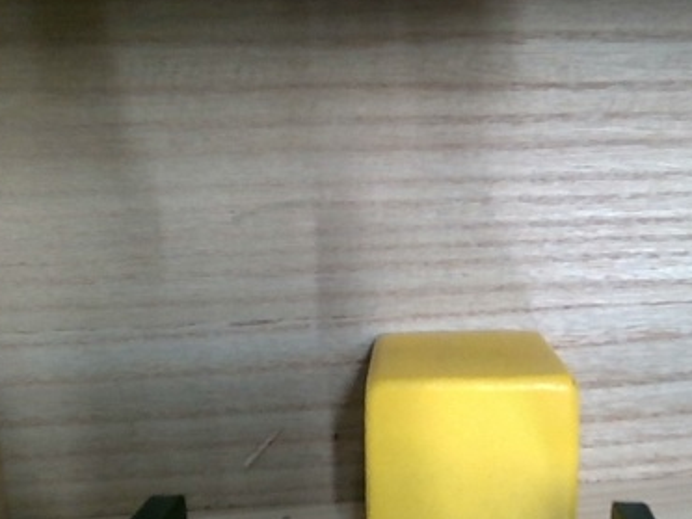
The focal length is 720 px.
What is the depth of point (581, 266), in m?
0.215
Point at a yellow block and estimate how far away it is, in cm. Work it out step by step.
Position in the image: (471, 412)
Opposite edges: (367, 454), (577, 454)
Apparent size = 577 − 367 = 210 px
True size ≈ 5.0 cm
Distance = focal length × true size / apparent size = 720 × 5.0 / 210 = 17.1 cm
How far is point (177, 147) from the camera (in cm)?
20.2
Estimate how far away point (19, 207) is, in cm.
20.1
